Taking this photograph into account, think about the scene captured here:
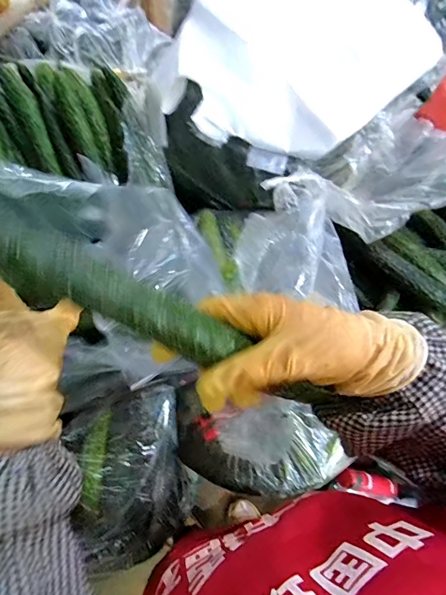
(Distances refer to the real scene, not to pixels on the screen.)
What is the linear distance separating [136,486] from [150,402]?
12.4 centimetres

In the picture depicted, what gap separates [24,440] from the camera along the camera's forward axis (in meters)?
0.202

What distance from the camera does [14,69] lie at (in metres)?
0.719

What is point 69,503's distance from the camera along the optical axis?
220 millimetres

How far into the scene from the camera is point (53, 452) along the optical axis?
0.742 ft

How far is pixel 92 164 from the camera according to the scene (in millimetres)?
643

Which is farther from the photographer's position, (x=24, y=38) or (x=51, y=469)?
(x=24, y=38)

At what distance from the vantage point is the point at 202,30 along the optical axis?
2.174 ft

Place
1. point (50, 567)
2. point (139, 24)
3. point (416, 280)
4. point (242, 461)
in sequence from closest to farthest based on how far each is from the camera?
1. point (50, 567)
2. point (242, 461)
3. point (416, 280)
4. point (139, 24)

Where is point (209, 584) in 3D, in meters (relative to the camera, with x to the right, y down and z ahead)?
(-0.010, 0.224, 0.264)

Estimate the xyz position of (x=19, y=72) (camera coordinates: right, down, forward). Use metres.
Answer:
(-0.372, -0.394, 0.719)

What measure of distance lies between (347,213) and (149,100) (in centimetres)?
40.2

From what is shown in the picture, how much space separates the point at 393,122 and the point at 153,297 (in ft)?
2.041

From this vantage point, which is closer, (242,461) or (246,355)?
(246,355)

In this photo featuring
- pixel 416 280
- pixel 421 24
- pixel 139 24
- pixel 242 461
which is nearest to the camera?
pixel 242 461

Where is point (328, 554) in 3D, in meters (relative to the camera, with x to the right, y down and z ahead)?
(0.073, 0.180, 0.248)

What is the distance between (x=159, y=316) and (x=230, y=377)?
0.193 feet

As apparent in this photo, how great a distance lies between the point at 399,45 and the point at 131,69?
596 millimetres

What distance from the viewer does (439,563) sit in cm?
21.8

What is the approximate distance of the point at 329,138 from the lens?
2.161ft

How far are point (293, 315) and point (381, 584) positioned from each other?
169mm

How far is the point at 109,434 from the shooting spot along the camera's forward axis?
52.0 centimetres

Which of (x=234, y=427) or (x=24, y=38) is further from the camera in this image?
(x=24, y=38)
